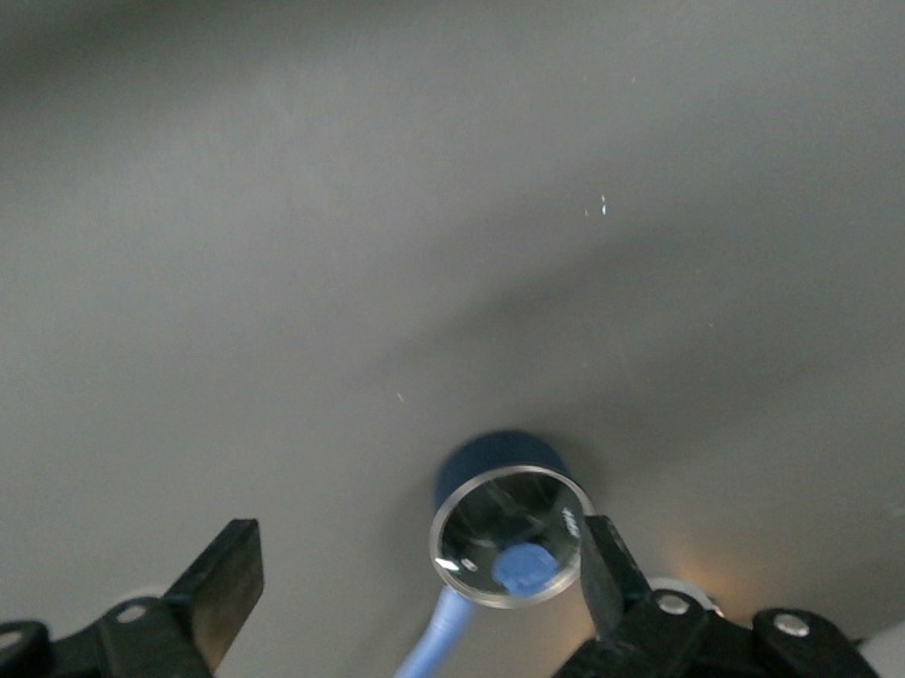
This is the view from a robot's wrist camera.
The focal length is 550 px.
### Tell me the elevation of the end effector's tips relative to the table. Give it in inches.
16.2

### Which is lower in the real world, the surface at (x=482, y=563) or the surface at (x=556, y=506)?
surface at (x=556, y=506)

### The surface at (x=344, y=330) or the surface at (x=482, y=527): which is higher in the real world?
surface at (x=482, y=527)

